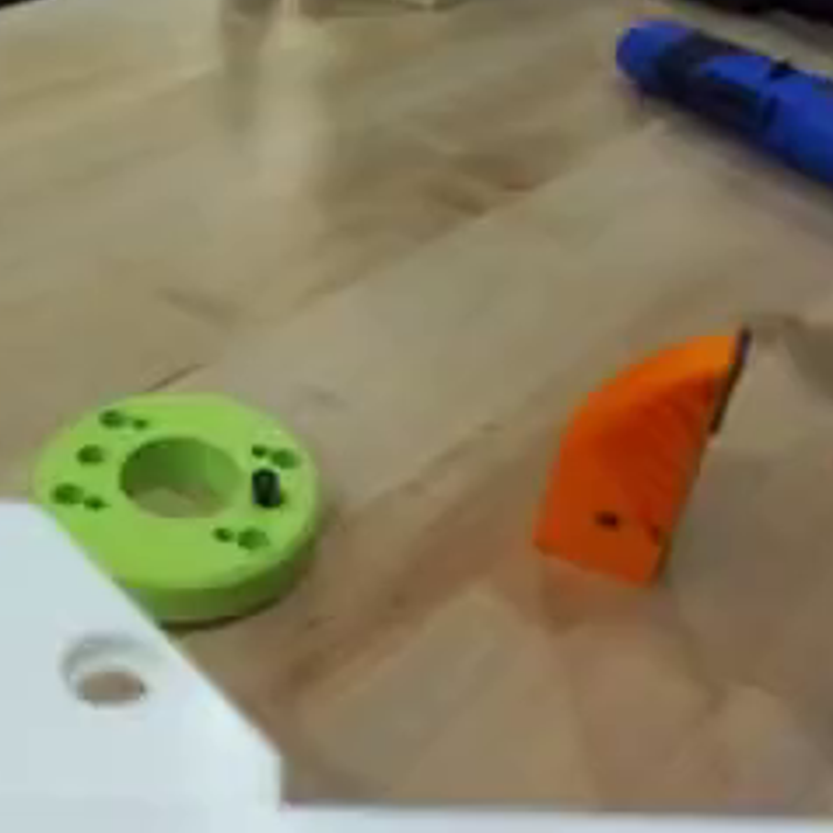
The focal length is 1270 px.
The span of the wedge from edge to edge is 39 millimeters.
